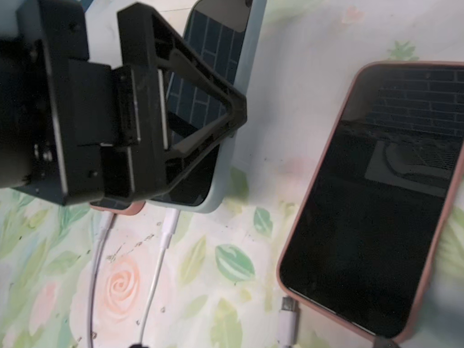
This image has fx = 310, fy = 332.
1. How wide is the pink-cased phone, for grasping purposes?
Around 7.2 centimeters across.
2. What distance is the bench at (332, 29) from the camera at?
Looks like 24.8 centimeters.
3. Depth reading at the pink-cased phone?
It's roughly 16.7 centimeters from the lens.
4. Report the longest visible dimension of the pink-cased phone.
Best guess, 15.0 centimeters.
